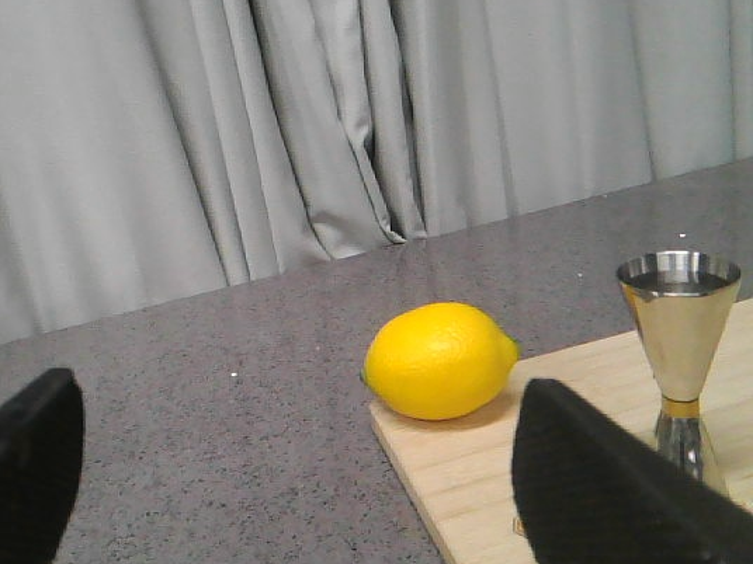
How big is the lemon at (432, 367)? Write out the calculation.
Physical size ~ 7.7 cm
Edge pixels: (392, 408), (485, 315)
Size in pixels = sqrt((485 - 392)**2 + (408 - 315)**2) = 132 px
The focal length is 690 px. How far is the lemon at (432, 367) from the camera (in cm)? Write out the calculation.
Depth = focal length * physical size / size in pixels = 690 * 7.7 / 132 = 40.2 cm
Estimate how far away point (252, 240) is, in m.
0.74
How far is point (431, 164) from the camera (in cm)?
75.6
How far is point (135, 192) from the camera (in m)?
0.70
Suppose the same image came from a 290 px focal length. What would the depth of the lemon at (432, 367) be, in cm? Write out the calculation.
Depth = focal length * physical size / size in pixels = 290 * 7.7 / 132 = 16.9 cm
